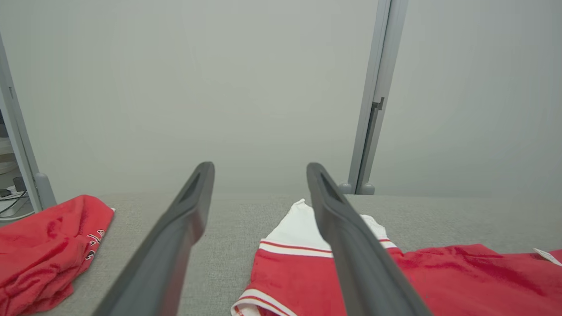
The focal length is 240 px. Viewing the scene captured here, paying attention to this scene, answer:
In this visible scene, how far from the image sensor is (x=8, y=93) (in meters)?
0.598

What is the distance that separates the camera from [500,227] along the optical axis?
1.208ft

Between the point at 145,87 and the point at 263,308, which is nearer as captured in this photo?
the point at 263,308

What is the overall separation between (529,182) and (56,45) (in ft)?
4.702

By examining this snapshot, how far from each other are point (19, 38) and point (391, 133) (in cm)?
102.5

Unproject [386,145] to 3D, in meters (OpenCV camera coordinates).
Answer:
(0.303, -0.035, 0.710)

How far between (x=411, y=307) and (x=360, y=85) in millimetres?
652

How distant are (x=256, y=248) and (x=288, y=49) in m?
0.488

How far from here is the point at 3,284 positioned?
7.31 inches

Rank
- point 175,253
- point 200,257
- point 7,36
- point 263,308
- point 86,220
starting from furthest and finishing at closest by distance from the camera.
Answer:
point 7,36, point 86,220, point 200,257, point 263,308, point 175,253

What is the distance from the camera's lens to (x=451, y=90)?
0.654 metres

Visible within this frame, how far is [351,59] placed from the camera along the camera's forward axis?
2.010 feet

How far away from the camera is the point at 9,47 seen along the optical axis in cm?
54.9

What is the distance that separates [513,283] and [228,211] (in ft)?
1.168

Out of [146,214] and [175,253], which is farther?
[146,214]

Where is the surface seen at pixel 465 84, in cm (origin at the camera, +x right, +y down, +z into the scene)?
(49.0, -19.7, 64.9)

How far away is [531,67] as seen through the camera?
639 millimetres

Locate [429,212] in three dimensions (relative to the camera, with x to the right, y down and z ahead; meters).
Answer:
(0.242, 0.089, 0.403)

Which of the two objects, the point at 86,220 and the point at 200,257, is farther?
the point at 86,220

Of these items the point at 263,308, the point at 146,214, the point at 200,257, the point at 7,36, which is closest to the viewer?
the point at 263,308

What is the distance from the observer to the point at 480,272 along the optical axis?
0.270m

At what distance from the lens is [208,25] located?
565mm

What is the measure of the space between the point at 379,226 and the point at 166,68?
59.7cm
